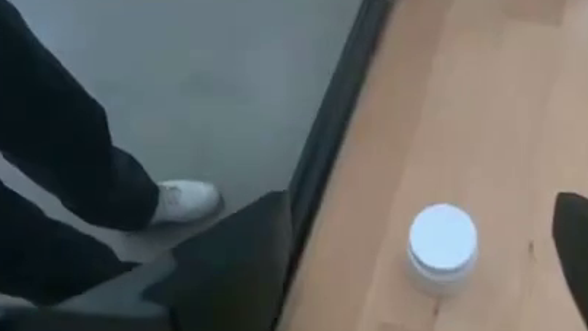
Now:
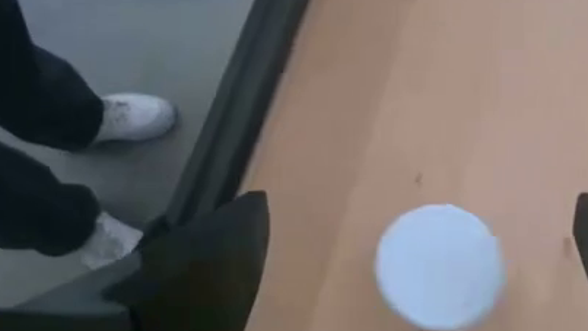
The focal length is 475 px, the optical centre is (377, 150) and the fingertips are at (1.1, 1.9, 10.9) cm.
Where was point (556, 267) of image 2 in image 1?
[524, 260]
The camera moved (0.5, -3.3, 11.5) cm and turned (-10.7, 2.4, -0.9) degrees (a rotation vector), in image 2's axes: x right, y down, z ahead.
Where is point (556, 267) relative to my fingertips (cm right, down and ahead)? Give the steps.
Match in image 1: (524, 260)
Lens distortion: small
Corrected for the turn = (524, 260) rotated by (10.7, -2.4, 0.9) degrees = (498, 171)
Shift in y = 171 - 267 = -96 px
Pixels from centre = 171 - 150 = 21 px
Depth = (focal length * move down - pixels from centre * move ahead) / shift = (475 * (-3.3) - 21 * 11.5) / (-96) = (-1567.5 - 241.5) / (-96) = -1809 / (-96) = 18.8 cm
Right of the camera = (x - centre x) * depth / focal length = (556 - 377) * 18.8 / 475 = 7.1 cm
Down from the camera = (y - centre y) * depth / focal length = (267 - 150) * 18.8 / 475 = 4.6 cm
Offset = (right, down, depth) - fingertips = (7.1, 4.6, 18.8) - (1.1, 1.9, 10.9) = (6.0, 2.7, 7.9) cm
Between the fingers? no
